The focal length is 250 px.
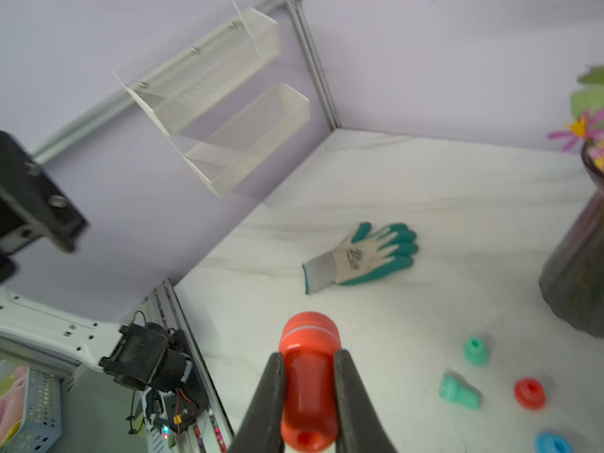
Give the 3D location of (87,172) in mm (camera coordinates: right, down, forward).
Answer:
(-477, -113, 574)

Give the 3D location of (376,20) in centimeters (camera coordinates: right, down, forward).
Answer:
(17.0, -43.8, 56.3)

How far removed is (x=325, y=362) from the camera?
3.42 inches

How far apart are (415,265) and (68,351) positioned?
0.560 m

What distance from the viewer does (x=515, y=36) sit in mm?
414

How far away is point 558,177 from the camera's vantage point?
0.425 meters

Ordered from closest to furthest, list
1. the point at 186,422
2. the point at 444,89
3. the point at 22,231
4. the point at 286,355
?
the point at 286,355
the point at 22,231
the point at 186,422
the point at 444,89

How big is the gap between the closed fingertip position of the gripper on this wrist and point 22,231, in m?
0.198

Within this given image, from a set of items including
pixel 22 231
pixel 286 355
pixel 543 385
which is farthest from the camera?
pixel 543 385

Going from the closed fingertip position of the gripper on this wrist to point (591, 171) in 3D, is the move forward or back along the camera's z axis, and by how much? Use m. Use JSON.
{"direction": "forward", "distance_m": 0.101}

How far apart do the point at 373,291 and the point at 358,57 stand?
0.569 m

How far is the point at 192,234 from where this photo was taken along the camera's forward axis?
2.483ft

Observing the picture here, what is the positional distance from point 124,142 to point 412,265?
669 mm

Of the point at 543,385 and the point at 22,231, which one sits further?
the point at 543,385

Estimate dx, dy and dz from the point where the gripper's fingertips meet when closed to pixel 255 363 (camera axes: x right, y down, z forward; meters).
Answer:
(-0.085, 0.180, 0.365)

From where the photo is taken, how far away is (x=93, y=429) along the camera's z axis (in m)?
0.528

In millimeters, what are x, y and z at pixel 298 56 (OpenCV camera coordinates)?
(-9, -483, 760)

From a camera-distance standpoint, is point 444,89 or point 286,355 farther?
point 444,89

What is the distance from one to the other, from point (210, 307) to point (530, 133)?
2.497ft

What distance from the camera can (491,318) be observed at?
34.6 cm

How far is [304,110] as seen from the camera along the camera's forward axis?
0.660 meters

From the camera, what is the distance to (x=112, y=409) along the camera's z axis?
539 mm

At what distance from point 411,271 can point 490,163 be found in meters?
0.283

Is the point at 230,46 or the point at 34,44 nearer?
the point at 34,44

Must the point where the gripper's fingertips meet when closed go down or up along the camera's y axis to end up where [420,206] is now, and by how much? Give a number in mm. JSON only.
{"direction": "up", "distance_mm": 88}

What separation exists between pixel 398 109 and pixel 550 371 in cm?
59.6

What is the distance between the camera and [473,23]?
0.441 metres
